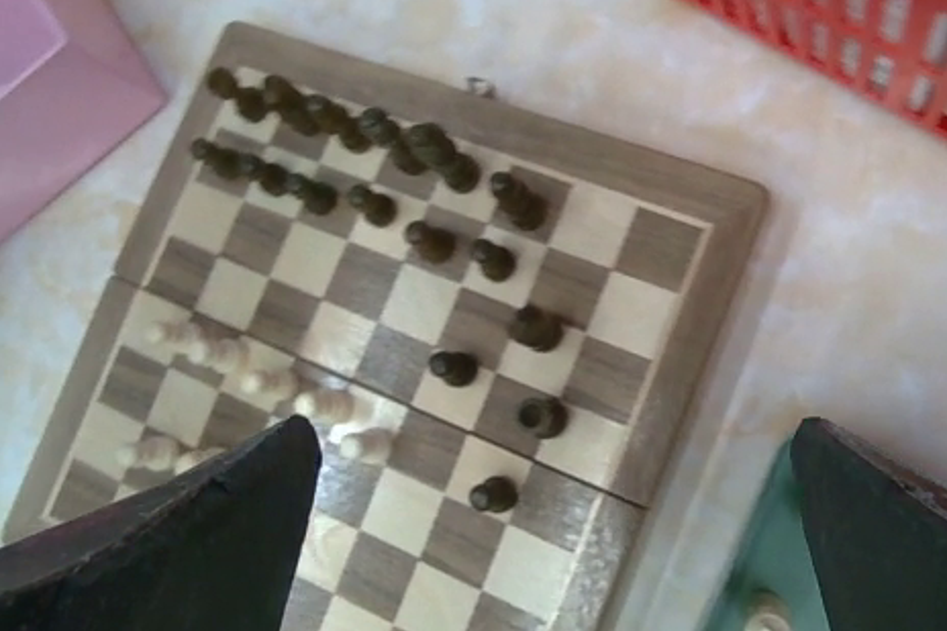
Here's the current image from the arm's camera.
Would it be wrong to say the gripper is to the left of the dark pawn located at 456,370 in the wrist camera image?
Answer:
Yes
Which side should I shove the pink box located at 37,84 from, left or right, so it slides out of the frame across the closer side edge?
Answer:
Right
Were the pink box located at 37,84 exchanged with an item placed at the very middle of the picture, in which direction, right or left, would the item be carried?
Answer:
Left
